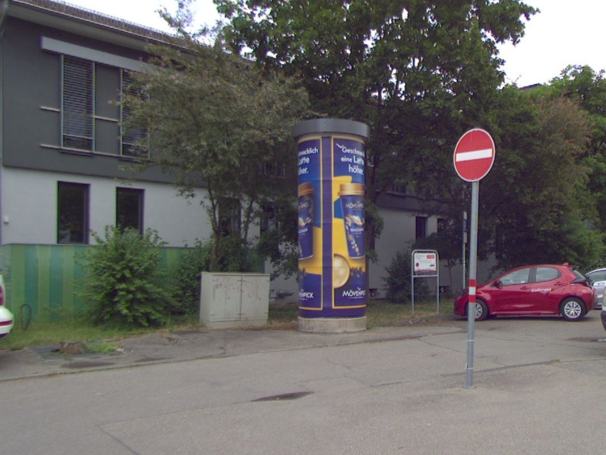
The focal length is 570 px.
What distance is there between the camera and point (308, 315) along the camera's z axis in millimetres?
11567

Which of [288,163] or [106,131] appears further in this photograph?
[106,131]

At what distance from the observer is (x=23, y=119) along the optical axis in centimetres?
1589

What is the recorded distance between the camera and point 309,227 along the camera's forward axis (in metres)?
11.6

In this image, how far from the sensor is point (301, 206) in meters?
11.8

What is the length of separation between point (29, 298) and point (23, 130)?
4.81 metres

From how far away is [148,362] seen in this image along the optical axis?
346 inches

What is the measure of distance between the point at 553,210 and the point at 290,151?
381 inches

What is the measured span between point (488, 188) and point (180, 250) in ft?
36.4

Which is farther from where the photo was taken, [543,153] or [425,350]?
[543,153]

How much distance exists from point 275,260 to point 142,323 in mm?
5072

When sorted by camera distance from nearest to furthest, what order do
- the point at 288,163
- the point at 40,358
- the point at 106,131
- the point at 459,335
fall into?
the point at 40,358, the point at 459,335, the point at 288,163, the point at 106,131

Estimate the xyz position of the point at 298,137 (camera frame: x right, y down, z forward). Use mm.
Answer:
(-63, -1829, 12227)

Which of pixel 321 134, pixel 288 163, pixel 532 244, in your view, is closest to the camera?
pixel 321 134

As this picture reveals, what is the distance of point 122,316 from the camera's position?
12196mm

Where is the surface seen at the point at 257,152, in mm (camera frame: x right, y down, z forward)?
(-928, -1522, 12502)

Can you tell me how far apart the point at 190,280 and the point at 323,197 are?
456 centimetres

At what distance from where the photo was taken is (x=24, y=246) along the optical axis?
13.2 meters

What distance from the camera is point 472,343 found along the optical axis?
32.1ft

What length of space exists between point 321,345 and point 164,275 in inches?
249

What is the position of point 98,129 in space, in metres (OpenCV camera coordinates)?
(-5.56, -2.58, 16.92)

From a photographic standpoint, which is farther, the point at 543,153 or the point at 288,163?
the point at 543,153

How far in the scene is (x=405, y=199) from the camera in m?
24.3
